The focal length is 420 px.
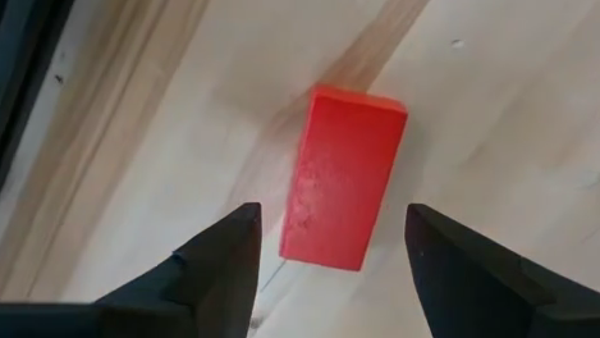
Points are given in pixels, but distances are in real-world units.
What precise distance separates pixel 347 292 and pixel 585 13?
128mm

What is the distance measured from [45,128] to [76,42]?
0.034 meters

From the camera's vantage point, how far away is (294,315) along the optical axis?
0.573 feet

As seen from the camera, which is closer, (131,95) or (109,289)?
(131,95)

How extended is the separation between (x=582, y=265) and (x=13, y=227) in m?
0.222

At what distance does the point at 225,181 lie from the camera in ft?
0.497

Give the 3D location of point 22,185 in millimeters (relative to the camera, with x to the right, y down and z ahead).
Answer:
(-104, 6, 154)

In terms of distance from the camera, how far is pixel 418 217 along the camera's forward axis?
0.098 m

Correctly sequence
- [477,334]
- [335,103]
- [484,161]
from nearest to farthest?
[477,334]
[335,103]
[484,161]

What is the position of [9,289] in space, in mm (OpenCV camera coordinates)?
(-121, 50, 174)

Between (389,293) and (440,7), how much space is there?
110 millimetres

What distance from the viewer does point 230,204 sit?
0.508ft

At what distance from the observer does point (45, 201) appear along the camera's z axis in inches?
6.18

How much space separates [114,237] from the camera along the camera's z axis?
0.163m

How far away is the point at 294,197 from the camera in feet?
0.446

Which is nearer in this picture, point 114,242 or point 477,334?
point 477,334

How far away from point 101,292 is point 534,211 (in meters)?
0.174

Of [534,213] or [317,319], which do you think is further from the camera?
[317,319]

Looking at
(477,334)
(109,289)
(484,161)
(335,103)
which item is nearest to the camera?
(477,334)

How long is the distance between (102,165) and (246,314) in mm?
92

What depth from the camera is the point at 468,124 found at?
140mm

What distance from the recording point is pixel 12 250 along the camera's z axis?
166 millimetres

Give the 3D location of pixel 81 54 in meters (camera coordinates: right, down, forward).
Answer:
(-0.072, -0.038, 0.135)
